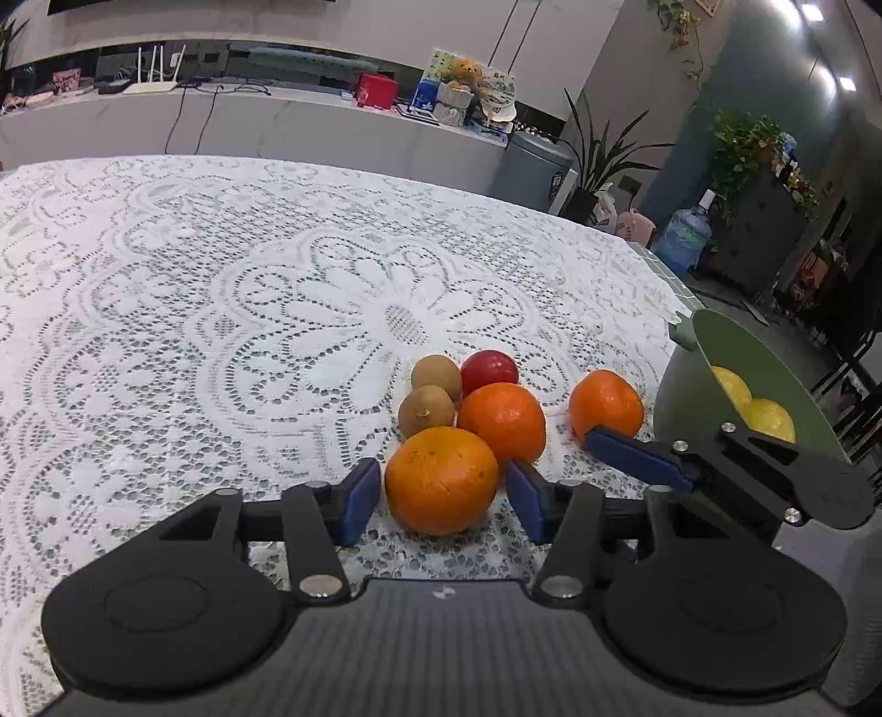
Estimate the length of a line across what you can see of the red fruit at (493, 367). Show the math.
Real size ≈ 2.9 cm
Opposite edges: (461, 376), (514, 362)
Size in the image = √((514 - 461)² + (376 - 362)²) = 55 px
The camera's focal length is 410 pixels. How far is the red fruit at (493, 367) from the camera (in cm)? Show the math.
Depth = focal length × real size / size in the image = 410 × 2.9 / 55 = 21.6 cm
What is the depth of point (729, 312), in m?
2.182
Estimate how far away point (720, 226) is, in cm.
208.6
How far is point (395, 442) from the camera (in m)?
0.194
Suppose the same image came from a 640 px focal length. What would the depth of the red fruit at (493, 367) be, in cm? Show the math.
Depth = focal length × real size / size in the image = 640 × 2.9 / 55 = 33.7 cm
